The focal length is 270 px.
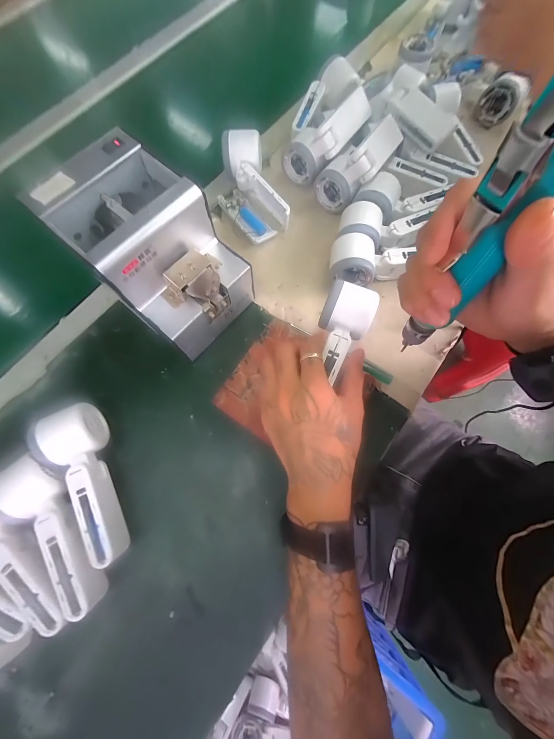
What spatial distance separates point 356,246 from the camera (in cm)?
36.1

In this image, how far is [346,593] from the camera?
0.216 m

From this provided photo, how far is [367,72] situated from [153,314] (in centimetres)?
61.5

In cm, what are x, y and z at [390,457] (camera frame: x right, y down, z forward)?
(19.0, 14.7, 45.9)

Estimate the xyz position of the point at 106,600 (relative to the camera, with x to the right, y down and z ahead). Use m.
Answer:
(-0.176, 0.239, 0.282)

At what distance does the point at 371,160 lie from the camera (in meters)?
0.359

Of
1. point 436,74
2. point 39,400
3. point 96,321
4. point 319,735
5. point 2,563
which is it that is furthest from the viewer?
point 436,74

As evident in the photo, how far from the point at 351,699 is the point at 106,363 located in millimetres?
406

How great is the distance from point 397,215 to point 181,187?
28.6 centimetres

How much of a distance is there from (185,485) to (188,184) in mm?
318

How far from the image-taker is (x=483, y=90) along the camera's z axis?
1.488 ft

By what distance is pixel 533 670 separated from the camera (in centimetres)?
19.1

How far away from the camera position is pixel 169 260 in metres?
0.291

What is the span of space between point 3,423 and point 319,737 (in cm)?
41.2

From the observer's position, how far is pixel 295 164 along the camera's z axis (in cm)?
41.7

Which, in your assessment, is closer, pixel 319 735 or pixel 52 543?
pixel 319 735

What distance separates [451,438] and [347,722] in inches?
15.03

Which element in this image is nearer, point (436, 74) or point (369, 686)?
point (369, 686)

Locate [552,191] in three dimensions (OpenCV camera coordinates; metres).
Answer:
(0.126, -0.082, 0.125)

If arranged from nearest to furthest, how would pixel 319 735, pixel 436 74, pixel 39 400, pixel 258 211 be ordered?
pixel 319 735 < pixel 39 400 < pixel 258 211 < pixel 436 74

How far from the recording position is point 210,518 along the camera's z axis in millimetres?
309

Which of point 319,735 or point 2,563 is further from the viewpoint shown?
point 2,563

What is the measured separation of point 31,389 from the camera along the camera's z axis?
1.104 ft
